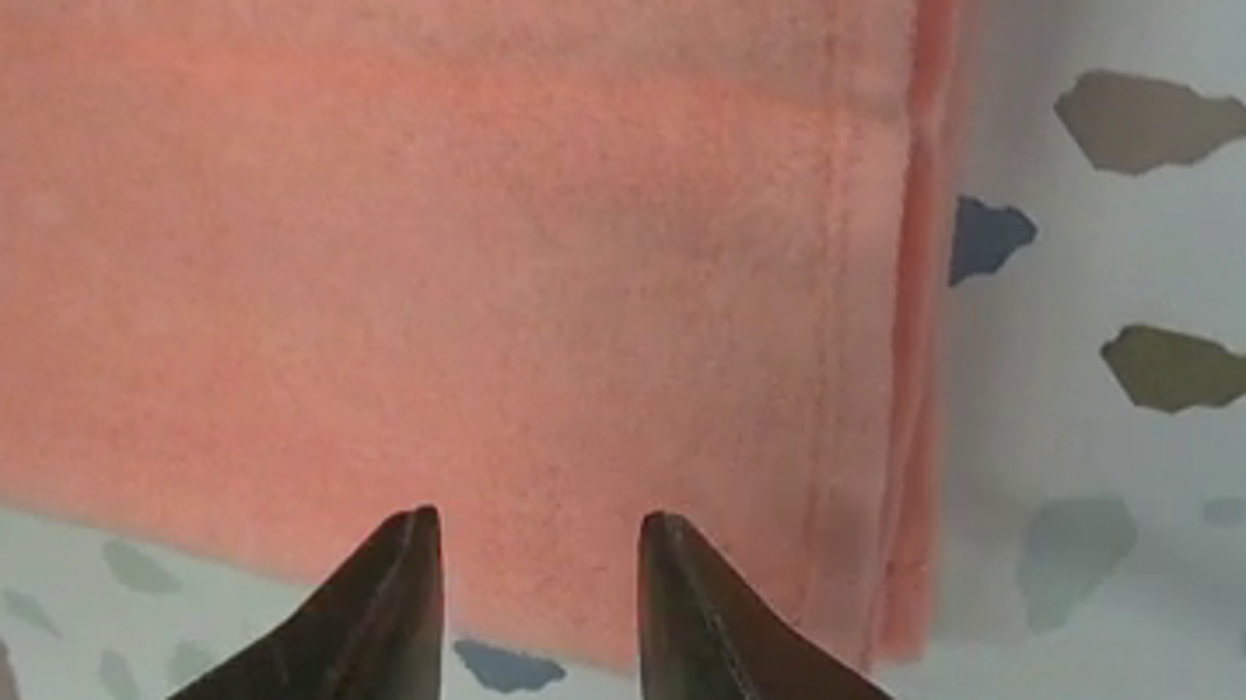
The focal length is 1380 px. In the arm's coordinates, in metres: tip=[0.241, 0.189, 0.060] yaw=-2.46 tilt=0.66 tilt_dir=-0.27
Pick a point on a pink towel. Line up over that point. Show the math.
Pink towel: at (246, 124)
Spot straight below the gripper: (636, 449)
Gap right in the picture ~ -0.056 m
Gap up in the picture ~ 0.038 m
Picture right, in the arm's axes = (cos(yaw), sin(yaw)) = (cos(-2.46), sin(-2.46)) = (-0.777, -0.630)
Picture up, in the arm's axes = (-sin(yaw), cos(yaw)) = (0.630, -0.777)
Move = gap right * picture right + gap up * picture up = -0.056 * (-0.777, -0.630) + 0.038 * (0.630, -0.777) = (0.067, 0.006) m
New position = tip + move = (0.241, 0.189) + (0.067, 0.006) = (0.308, 0.195) m
Length of the move = sqrt(0.067**2 + 0.006**2) = 0.067 m
Lined up to begin with (within 0.02 m)? 0.067 >= 0.02, so no
